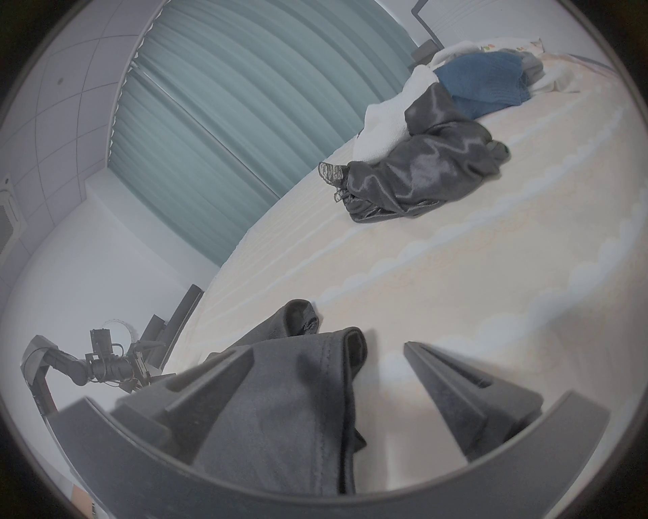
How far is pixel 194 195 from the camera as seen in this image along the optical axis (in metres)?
1.652

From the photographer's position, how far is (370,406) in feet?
0.260

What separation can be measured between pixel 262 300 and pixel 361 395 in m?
0.226

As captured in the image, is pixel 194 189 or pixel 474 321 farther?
pixel 194 189

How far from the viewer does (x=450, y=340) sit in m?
0.075

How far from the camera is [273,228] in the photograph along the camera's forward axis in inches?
25.08

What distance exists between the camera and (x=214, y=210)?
5.830 feet

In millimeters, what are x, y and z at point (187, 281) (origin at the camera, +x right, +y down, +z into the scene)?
(-1899, 304, 2038)

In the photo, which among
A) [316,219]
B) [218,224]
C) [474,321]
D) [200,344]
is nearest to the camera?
[474,321]

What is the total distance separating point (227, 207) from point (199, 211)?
0.429 m

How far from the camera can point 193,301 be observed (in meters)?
2.027

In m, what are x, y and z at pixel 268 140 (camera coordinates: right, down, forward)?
(-0.460, -1.001, 1.251)

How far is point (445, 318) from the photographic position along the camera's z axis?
8.3cm

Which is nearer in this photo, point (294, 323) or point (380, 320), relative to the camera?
point (380, 320)

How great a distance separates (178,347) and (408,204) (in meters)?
1.048

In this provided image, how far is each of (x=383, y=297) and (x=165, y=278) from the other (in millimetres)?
2837

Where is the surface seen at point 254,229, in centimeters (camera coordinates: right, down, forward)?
(-48.9, -21.3, 117.1)

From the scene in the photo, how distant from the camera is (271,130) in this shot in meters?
1.193

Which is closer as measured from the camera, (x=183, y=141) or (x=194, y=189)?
(x=183, y=141)

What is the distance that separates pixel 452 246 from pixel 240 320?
1.085ft

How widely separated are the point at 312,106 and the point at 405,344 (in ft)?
5.056

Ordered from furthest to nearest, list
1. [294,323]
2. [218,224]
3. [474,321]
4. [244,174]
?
[218,224]
[244,174]
[294,323]
[474,321]

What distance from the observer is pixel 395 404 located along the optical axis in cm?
7.2
